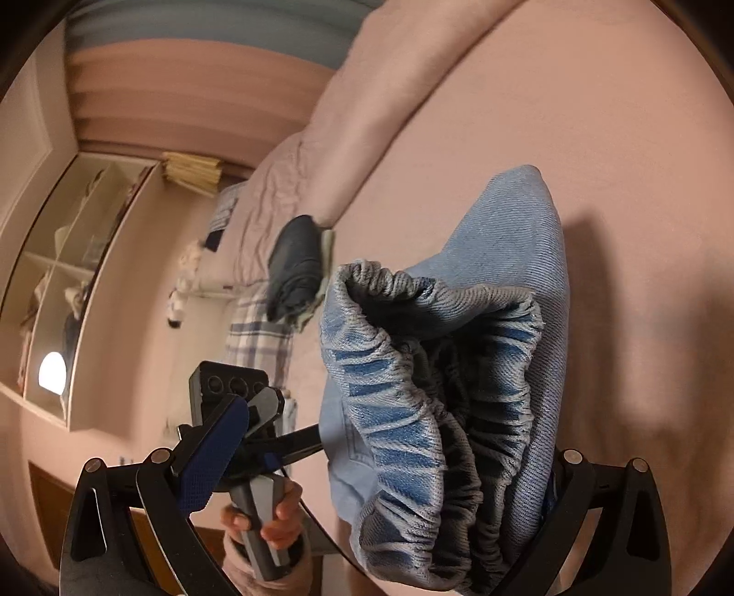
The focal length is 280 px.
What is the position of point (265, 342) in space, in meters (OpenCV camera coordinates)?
(-0.291, 0.089, 0.792)

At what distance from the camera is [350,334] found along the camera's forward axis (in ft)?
0.23

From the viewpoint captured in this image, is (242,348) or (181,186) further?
(181,186)

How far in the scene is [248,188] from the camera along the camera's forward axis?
1.05 metres

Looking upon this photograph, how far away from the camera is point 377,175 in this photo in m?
0.47

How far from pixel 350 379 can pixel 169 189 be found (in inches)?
72.97

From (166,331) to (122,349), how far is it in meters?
0.29

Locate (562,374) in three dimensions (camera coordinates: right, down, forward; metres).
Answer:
(0.067, 0.021, 0.078)

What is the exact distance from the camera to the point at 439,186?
0.28m

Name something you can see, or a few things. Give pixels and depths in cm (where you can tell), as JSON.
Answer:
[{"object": "elastic waistband", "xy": [459, 390]}, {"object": "dark folded garment", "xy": [295, 262], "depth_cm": 58.3}]

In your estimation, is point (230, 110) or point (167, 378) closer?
point (230, 110)

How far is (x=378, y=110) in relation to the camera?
381mm

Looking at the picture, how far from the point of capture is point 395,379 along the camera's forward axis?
6.7 centimetres

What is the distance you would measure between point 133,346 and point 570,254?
164.6 cm

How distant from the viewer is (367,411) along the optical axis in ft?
0.24

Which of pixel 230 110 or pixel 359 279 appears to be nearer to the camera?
pixel 359 279

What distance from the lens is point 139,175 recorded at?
3.460 ft

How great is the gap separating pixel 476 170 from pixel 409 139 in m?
0.21
